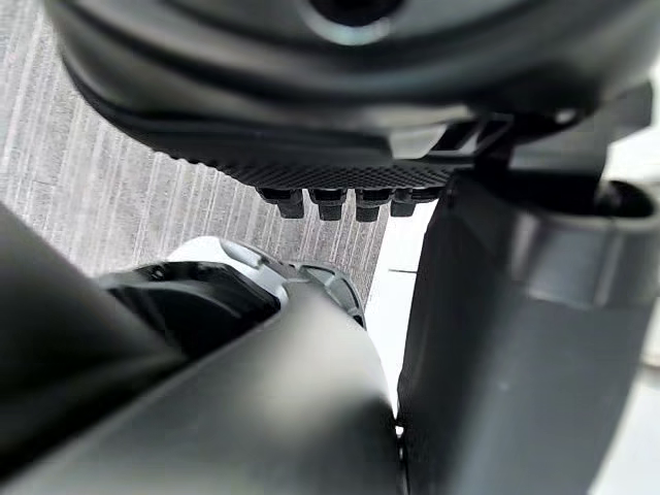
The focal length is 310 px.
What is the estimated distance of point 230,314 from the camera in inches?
3.45

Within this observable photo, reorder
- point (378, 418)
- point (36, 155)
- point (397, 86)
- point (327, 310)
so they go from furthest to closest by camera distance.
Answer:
point (36, 155) → point (327, 310) → point (378, 418) → point (397, 86)

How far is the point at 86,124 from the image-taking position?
1.732 ft

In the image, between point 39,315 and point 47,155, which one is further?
point 47,155

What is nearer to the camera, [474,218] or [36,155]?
[474,218]

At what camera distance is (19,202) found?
51.6 centimetres

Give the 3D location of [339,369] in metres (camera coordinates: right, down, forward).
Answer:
(-0.001, 0.027, 0.077)

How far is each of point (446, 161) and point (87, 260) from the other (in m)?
0.67

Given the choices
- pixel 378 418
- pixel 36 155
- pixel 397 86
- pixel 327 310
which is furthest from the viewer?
pixel 36 155

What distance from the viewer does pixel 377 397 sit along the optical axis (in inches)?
3.19

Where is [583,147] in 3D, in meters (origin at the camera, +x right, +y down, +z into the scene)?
(0.035, -0.017, 0.045)

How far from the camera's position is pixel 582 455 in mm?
44

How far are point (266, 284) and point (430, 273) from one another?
0.08m

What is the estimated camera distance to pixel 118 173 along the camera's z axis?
21.28 inches

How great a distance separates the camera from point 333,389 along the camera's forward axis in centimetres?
6.9

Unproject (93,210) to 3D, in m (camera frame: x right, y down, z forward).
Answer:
(-0.440, -0.092, 0.536)

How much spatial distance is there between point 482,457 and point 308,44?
0.212 ft

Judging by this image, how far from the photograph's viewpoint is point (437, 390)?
0.185 ft

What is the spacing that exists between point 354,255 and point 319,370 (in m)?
0.56

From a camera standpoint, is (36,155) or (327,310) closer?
(327,310)

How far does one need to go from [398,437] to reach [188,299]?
0.216ft

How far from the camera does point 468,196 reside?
0.05 m

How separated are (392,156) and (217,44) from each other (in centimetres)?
3.4
